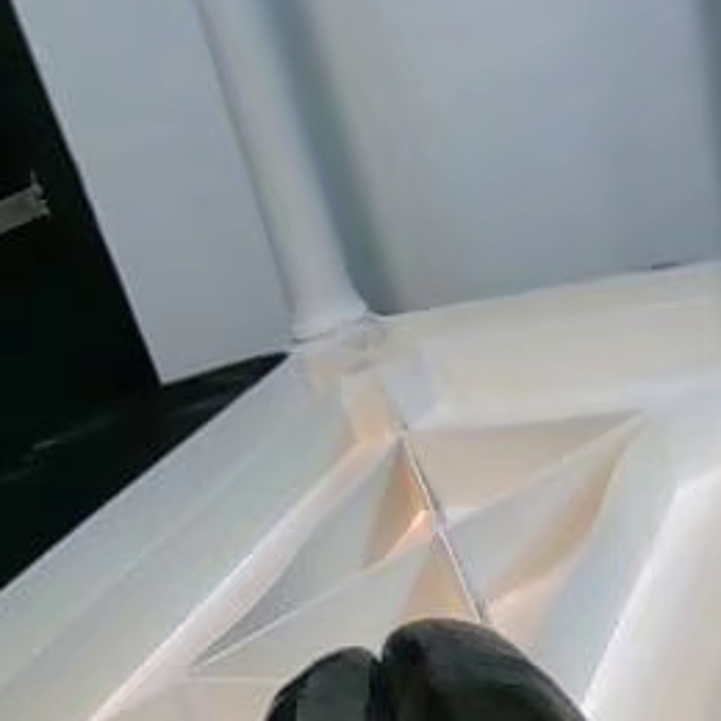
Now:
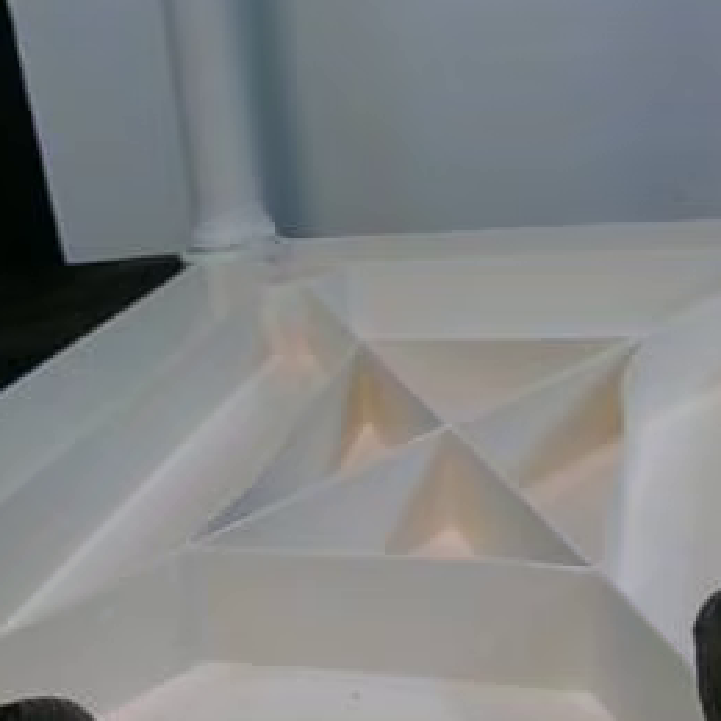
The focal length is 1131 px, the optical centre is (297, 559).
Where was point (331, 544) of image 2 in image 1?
hidden
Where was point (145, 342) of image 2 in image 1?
[232, 473]
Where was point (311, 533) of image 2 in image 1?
hidden
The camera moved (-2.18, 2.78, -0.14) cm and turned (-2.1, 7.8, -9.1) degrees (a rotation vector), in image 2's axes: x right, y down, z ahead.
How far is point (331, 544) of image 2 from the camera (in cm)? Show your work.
In image 1: hidden, so can't triangulate
Estimated depth ≈ 32.8 cm
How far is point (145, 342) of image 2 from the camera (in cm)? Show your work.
In image 1: (232, 473)
Lens distortion: small
Without the rotation = (232, 473) rotated by (2.1, -7.8, 9.1) degrees = (94, 408)
Parallax in y = 408 - 342 = 66 px
Pixels from centre = 408 - 559 = -151 px
Depth = (focal length × move down - pixels from centre × move ahead) / parallax = (1131 × 2.78 - (-151) × (-0.14)) / 66 = (3144.18 - 21.14) / 66 = 3123.04 / 66 = 47.3 cm
